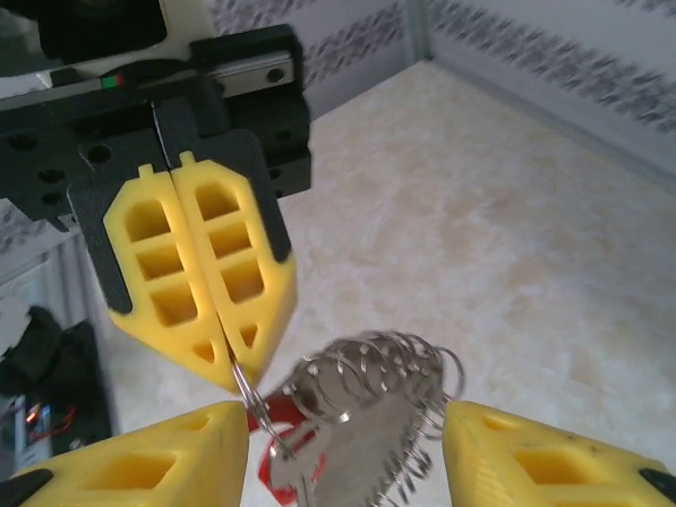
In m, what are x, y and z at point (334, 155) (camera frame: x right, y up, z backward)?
(-0.005, 0.163, -0.744)

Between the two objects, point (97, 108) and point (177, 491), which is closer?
point (177, 491)

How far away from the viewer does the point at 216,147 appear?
0.412 ft

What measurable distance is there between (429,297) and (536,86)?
40.8 cm

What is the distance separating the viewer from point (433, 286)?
1.761 feet

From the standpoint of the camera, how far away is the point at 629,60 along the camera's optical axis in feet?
1.76

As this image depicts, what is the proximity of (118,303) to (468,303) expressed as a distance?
44.8cm

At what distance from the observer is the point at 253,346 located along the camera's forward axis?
12.1 centimetres

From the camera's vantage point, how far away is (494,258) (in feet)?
1.77

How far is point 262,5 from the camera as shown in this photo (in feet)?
2.33

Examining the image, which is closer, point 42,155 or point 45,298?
point 42,155

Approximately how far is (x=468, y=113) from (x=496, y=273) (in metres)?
0.32

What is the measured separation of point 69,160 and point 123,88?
0.03 meters

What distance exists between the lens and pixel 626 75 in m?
0.55

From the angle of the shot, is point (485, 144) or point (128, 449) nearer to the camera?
point (128, 449)

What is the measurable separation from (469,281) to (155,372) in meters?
0.41

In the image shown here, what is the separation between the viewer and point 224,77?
14.2cm

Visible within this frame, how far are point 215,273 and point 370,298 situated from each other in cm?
43.8

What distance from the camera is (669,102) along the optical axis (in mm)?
519

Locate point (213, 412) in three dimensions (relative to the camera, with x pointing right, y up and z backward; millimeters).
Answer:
(-23, -30, -84)

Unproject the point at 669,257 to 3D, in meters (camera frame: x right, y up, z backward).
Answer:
(0.365, -0.004, -0.481)

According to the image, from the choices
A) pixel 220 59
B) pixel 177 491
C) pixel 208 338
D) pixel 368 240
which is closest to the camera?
pixel 177 491

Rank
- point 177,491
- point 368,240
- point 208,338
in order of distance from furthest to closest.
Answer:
point 368,240 > point 208,338 > point 177,491
